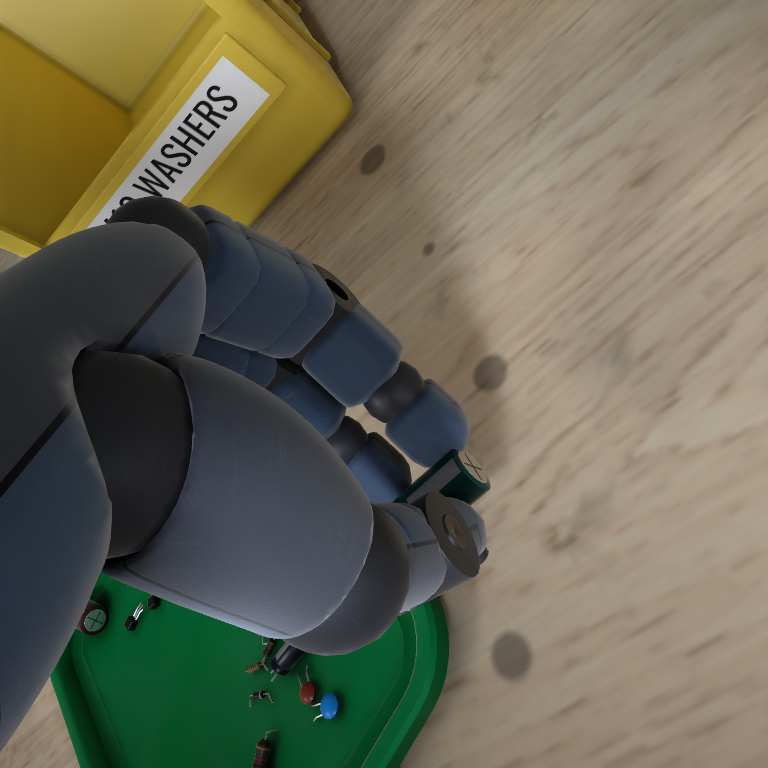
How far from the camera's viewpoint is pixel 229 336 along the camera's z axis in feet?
0.422

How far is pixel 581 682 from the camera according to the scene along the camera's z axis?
0.515 ft

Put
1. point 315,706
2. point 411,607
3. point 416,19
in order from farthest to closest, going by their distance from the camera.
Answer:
1. point 416,19
2. point 315,706
3. point 411,607

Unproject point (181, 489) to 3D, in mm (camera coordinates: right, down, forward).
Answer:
(-22, 11, 73)

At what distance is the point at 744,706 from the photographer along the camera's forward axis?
135 millimetres

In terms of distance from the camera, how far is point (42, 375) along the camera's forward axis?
0.064 meters

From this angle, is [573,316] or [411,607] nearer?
[411,607]

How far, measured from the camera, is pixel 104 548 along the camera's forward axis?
65mm

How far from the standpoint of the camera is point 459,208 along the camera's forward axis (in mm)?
236

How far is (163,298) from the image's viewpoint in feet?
0.293

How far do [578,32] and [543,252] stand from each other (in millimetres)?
83

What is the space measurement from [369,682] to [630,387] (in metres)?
0.109

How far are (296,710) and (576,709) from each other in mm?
90

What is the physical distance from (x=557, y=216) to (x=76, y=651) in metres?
0.267

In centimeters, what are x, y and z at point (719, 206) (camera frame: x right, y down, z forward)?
(8.6, -4.6, 17.4)

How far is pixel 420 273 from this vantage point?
23.8 cm

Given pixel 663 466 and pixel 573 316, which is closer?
pixel 663 466

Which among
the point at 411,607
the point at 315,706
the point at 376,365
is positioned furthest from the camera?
the point at 315,706

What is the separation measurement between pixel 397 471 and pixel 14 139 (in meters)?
0.314

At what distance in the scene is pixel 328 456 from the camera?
0.286 feet

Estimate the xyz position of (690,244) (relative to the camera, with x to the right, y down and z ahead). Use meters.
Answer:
(0.079, -0.036, 0.176)

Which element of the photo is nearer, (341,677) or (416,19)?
(341,677)

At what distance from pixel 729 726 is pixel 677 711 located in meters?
0.010
